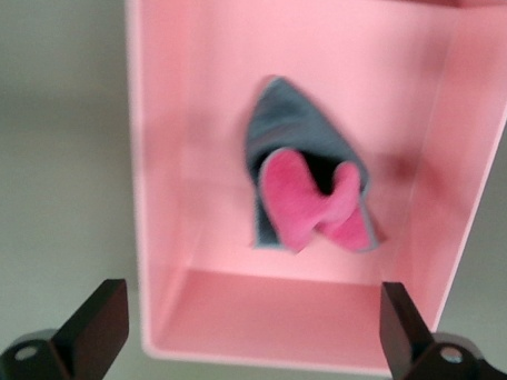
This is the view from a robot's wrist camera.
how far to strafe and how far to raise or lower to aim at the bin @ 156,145 It needs 0.085 m to the left and 0.034 m up.
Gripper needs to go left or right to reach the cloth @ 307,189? From what I can see, right.
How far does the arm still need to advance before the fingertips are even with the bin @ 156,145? 0.162 m forward.
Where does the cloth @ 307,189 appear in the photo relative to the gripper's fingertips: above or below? In the photo, the cloth @ 307,189 is above the gripper's fingertips.
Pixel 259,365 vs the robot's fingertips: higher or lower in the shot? Pixel 259,365 is lower in the shot.
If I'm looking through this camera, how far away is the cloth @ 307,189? Depth: 0.330 m.
